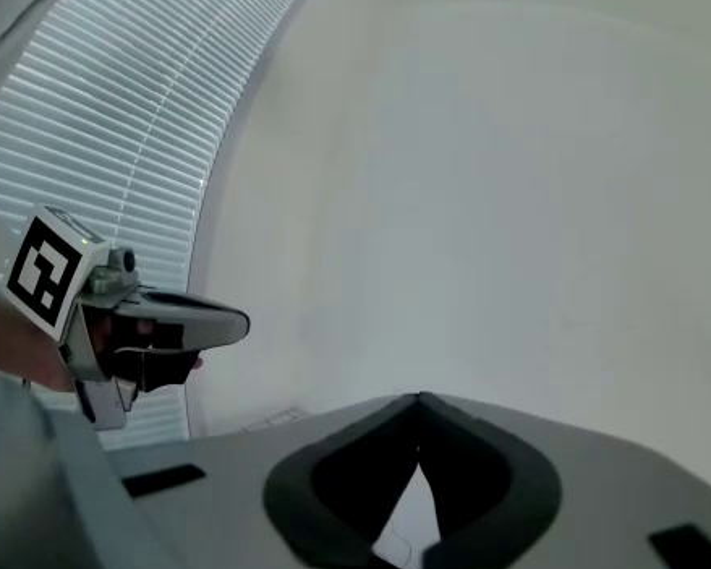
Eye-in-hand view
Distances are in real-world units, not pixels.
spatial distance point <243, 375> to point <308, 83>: 82 centimetres.
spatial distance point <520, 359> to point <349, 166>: 63 centimetres.
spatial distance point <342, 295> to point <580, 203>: 56 centimetres.
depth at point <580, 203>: 31 centimetres.
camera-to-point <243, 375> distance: 58 centimetres.
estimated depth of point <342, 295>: 62 centimetres.
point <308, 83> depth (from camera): 63 centimetres.
